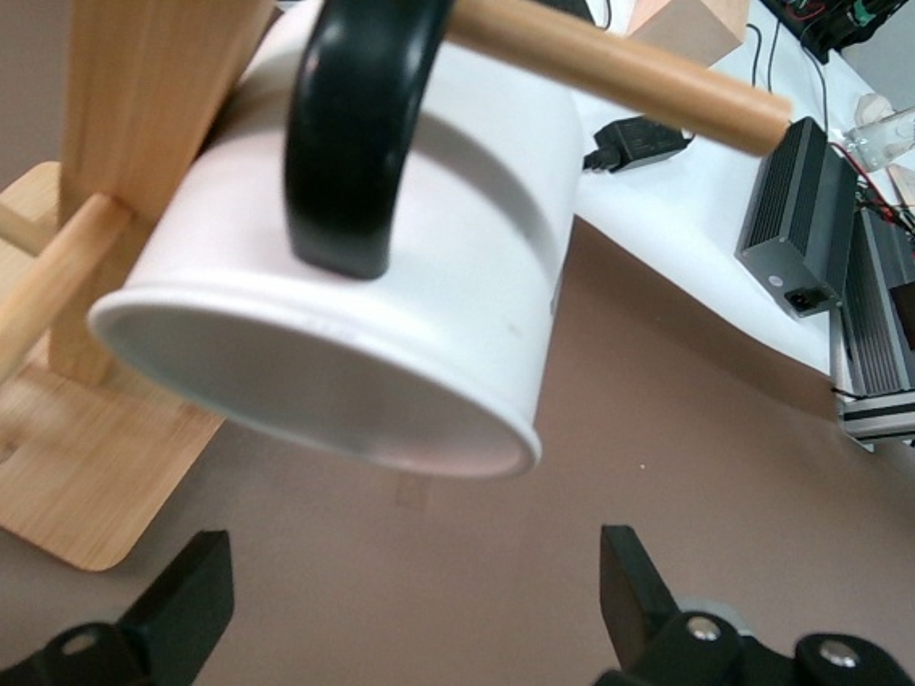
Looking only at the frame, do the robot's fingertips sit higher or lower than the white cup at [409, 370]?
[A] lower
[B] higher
A
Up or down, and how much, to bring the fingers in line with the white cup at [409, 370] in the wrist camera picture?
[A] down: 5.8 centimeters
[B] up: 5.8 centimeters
B
